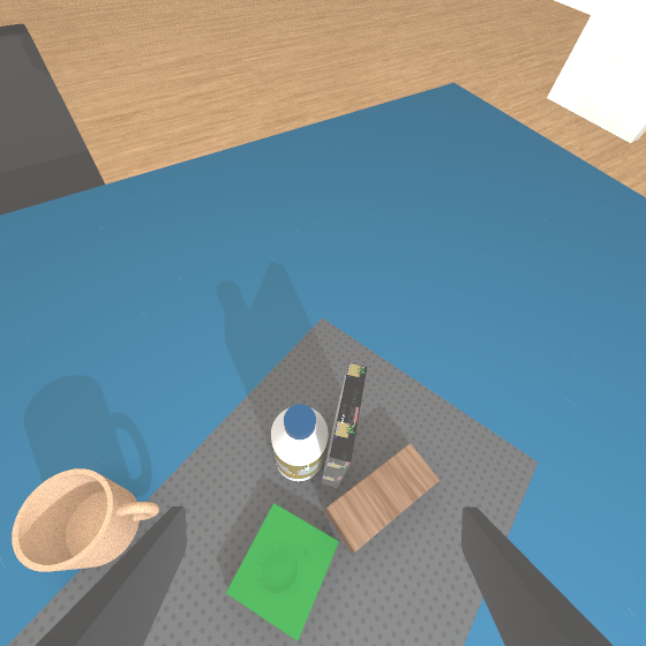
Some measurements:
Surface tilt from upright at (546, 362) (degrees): 90°
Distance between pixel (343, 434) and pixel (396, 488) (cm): 12.0 cm
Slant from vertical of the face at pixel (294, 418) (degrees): 90°
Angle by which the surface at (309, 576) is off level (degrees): 0°
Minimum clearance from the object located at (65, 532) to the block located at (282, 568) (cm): 10.0 cm
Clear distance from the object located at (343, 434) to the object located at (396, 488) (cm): 1.2 cm
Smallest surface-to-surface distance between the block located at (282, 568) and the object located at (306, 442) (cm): 3.2 cm
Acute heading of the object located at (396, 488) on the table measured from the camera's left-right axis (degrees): 35°
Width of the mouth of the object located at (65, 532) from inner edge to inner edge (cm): 7.3 cm
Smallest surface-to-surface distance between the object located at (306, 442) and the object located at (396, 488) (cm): 3.8 cm
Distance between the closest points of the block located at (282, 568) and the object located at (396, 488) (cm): 0.5 cm
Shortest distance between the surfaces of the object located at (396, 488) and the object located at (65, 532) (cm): 17.3 cm
